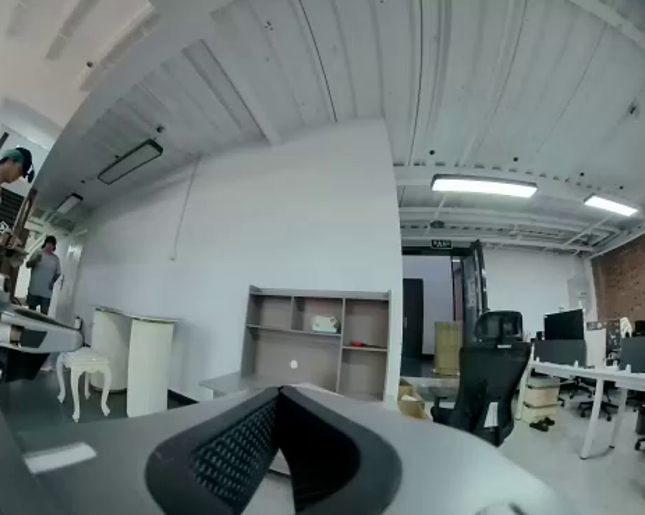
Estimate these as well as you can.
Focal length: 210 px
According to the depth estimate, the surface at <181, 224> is 182.6 cm from the camera.
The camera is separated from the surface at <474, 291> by 335.5 cm.
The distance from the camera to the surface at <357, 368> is 116.6 cm.
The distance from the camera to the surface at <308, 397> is 8.9 cm.
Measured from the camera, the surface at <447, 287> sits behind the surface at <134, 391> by 338.1 cm.
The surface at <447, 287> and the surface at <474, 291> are 88.6 cm apart.
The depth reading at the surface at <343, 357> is 120.0 cm.
